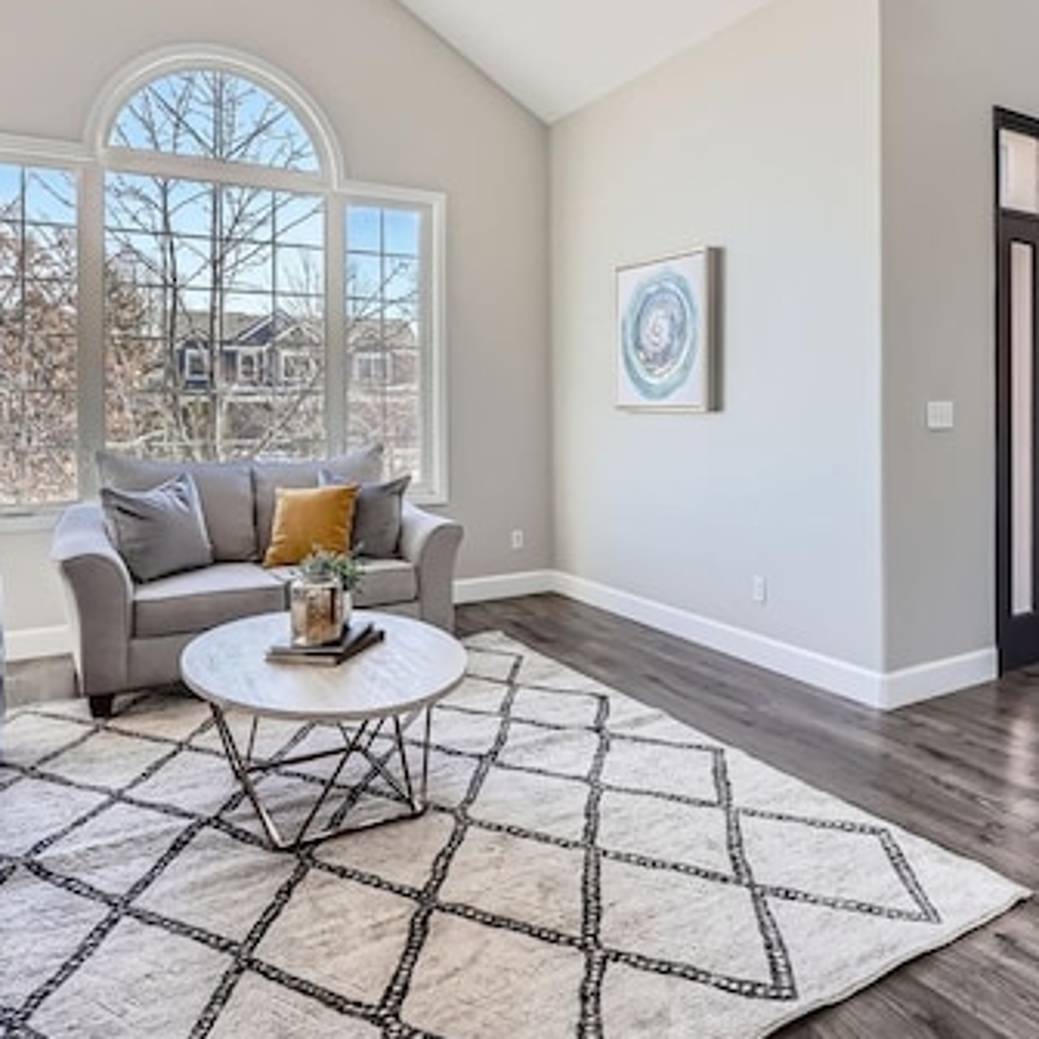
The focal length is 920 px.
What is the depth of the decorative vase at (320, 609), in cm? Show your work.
Opposite edges: (320, 581), (320, 647)
Actual size ≈ 19.9 cm
Size in the image = 647 - 581 = 66 px
Depth = focal length × actual size / size in the image = 920 × 19.9 / 66 = 277.4 cm
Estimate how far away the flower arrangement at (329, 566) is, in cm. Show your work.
Opposite edges: (299, 564), (362, 574)
Actual size ≈ 19.3 cm
Size in the image = √((362 - 299)² + (574 - 564)²) = 64 px
Depth = focal length × actual size / size in the image = 920 × 19.3 / 64 = 277.4 cm
